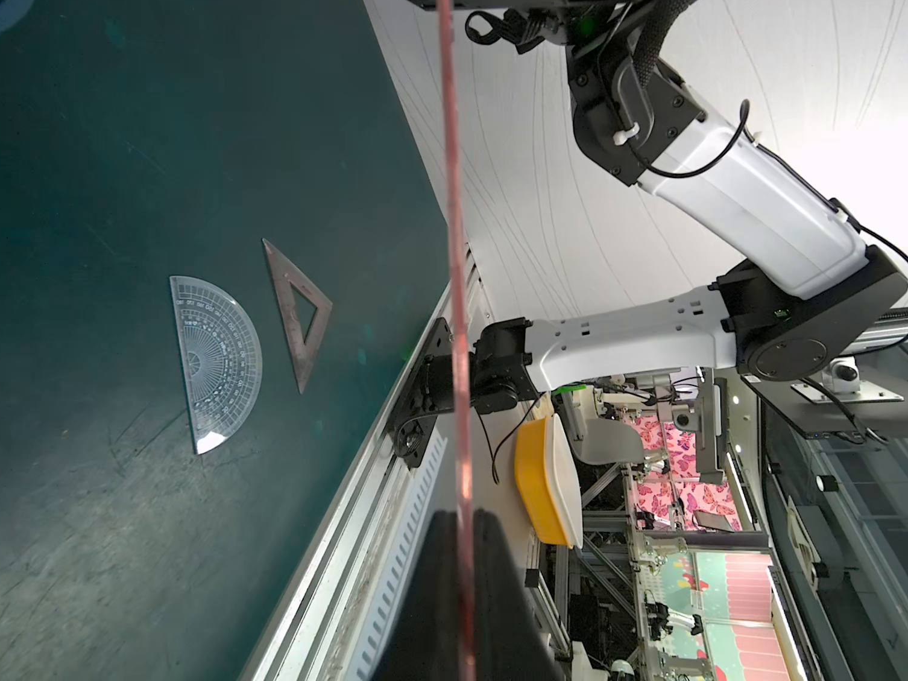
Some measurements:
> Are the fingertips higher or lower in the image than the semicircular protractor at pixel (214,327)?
lower
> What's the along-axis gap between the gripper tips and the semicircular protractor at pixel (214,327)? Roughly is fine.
approx. 18 cm
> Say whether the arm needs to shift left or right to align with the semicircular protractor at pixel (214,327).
left
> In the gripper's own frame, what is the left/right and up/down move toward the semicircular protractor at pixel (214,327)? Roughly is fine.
left: 17 cm, then down: 4 cm
